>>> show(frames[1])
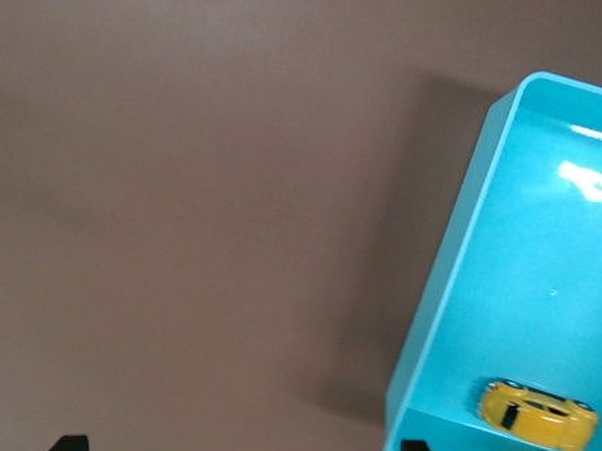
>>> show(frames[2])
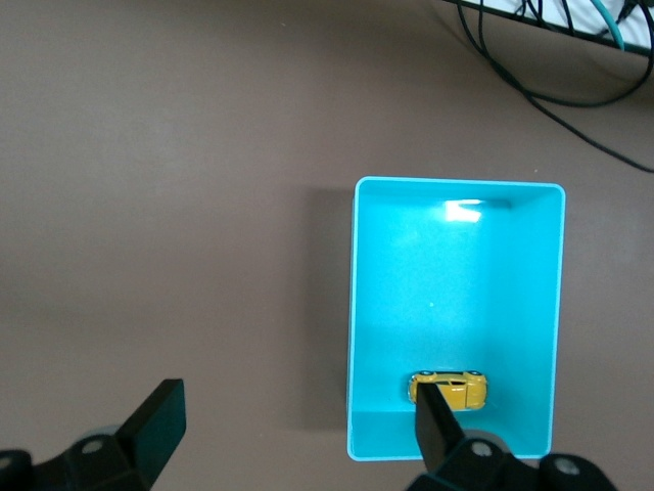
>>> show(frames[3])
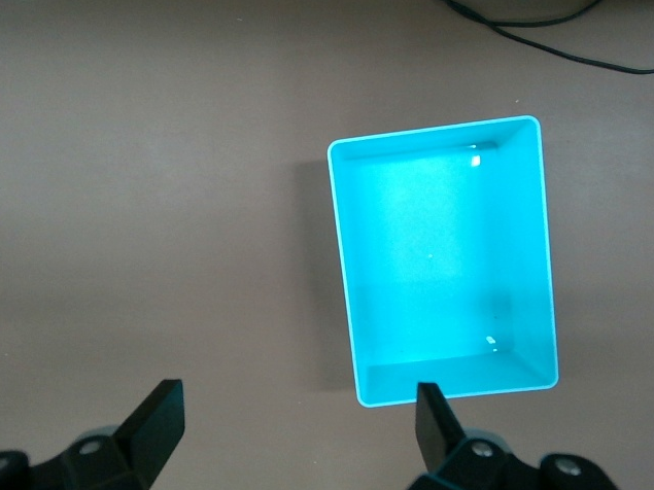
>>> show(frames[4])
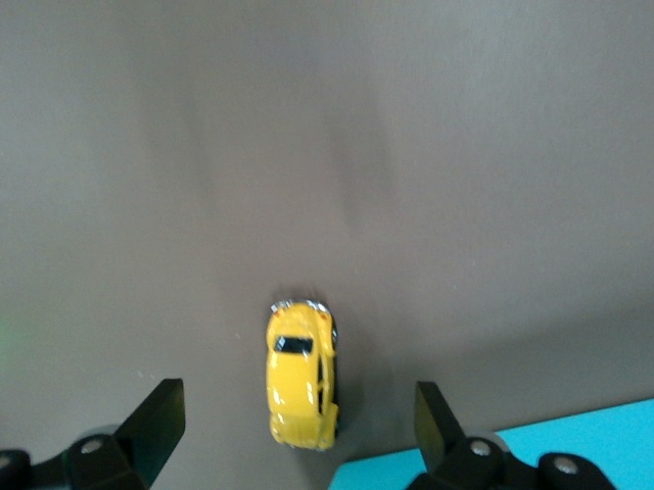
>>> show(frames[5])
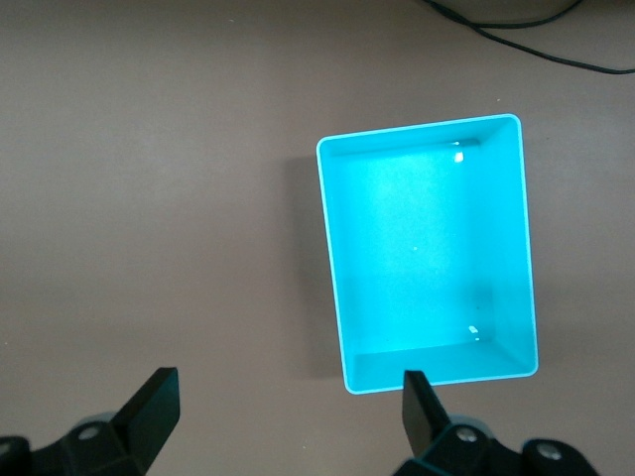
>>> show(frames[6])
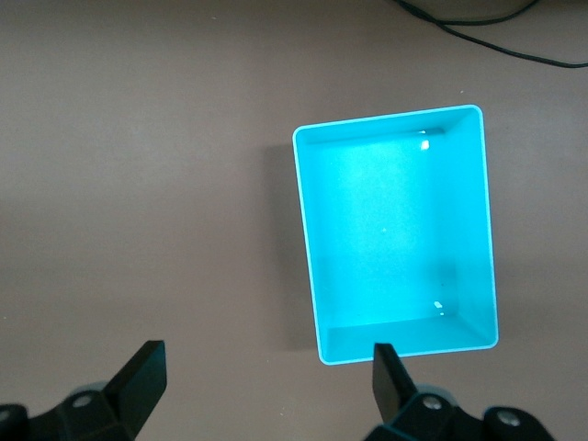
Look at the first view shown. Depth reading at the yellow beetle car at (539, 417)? around 18.7 inches
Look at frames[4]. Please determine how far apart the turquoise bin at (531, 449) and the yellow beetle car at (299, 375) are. around 5.9 inches
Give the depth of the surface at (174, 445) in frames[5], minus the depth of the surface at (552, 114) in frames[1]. 5.6 inches
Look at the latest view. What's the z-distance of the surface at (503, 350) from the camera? around 22.5 inches
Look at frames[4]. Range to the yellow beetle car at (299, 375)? around 10.0 inches
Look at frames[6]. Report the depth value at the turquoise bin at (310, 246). around 19.2 inches
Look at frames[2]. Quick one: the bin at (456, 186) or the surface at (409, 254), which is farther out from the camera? the surface at (409, 254)
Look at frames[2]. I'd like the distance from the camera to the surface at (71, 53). around 19.6 inches
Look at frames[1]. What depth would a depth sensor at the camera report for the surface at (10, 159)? around 20.0 inches
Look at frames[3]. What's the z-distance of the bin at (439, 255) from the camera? around 21.9 inches
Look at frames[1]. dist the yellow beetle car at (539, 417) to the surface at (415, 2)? around 15.1 inches
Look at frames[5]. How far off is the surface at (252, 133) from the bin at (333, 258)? around 8.8 inches
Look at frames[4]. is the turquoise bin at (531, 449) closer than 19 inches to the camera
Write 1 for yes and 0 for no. 1
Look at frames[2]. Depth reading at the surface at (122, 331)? around 20.5 inches
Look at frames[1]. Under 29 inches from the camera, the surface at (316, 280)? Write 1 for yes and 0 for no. 1
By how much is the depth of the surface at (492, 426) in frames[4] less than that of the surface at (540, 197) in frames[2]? 8.3 inches
